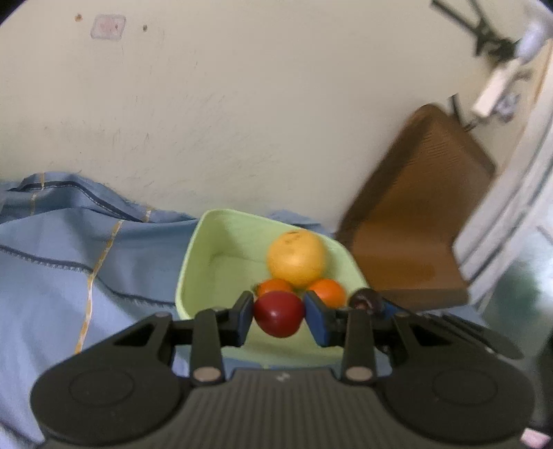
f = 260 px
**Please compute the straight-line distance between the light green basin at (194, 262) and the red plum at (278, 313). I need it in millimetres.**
approx. 105 millimetres

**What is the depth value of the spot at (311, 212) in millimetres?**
approx. 361 millimetres

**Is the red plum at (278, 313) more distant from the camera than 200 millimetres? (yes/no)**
no

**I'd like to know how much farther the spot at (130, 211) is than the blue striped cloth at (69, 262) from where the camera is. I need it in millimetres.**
approx. 79 millimetres

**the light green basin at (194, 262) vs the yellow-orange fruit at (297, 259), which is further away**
the yellow-orange fruit

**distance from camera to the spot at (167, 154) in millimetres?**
approx. 247 millimetres

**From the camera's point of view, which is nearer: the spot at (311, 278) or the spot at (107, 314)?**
the spot at (107, 314)

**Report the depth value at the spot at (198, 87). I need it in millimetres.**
approx. 211 millimetres

